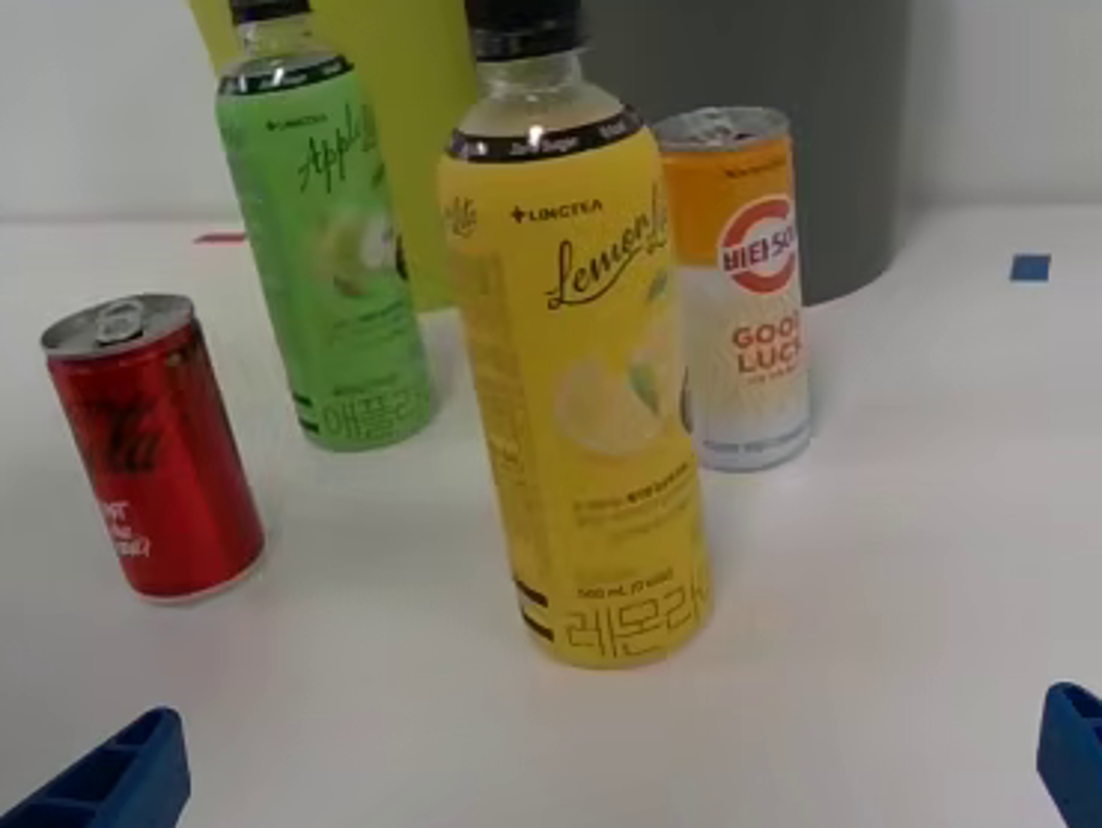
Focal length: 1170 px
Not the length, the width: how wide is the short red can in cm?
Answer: 5cm
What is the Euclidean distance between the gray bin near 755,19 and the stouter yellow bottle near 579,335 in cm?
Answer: 28cm
